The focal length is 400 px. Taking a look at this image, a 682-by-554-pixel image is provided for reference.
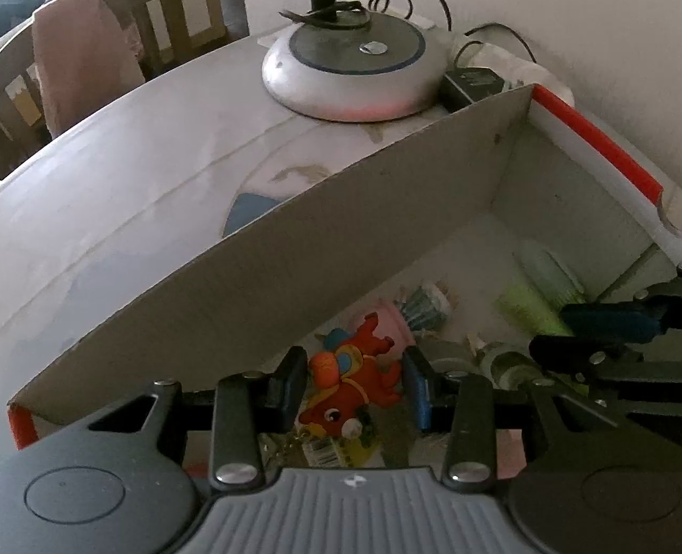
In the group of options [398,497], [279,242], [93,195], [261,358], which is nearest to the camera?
[398,497]

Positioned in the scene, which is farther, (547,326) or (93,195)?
(93,195)

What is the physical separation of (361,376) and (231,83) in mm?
308

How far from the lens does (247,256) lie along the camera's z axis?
0.14 meters

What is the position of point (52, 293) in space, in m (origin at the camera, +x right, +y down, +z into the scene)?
(-0.225, 0.015, 0.248)

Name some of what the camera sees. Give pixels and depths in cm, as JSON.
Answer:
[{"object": "open cardboard box", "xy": [263, 269], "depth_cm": 14.9}]

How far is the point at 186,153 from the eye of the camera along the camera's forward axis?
291 millimetres

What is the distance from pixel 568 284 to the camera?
0.21 meters

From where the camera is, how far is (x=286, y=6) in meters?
0.67

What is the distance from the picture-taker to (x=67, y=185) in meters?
0.32

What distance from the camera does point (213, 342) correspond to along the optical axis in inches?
6.37

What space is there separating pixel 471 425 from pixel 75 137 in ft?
1.48

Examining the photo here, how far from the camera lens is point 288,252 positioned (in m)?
0.15

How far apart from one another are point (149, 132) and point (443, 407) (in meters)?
0.35

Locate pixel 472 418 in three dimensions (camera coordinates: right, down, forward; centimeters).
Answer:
(2.8, 3.1, 7.9)

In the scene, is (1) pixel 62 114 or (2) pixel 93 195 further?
(1) pixel 62 114

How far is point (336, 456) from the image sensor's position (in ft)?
0.53

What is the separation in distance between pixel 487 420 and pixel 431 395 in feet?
0.08
